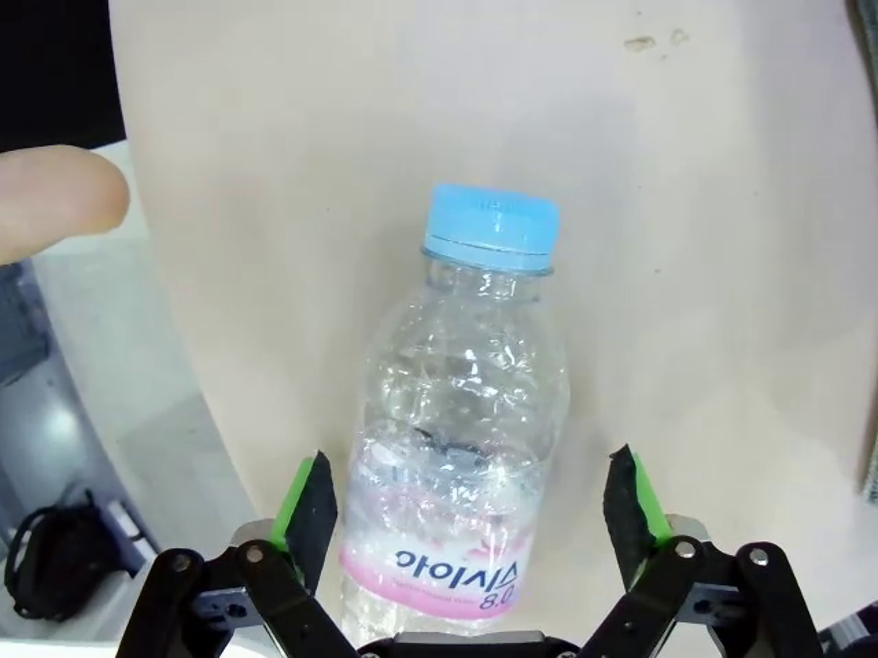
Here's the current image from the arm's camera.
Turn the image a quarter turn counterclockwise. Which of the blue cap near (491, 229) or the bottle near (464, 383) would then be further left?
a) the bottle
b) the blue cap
b) the blue cap
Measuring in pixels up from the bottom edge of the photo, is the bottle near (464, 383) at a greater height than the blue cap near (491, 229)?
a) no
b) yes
a) no
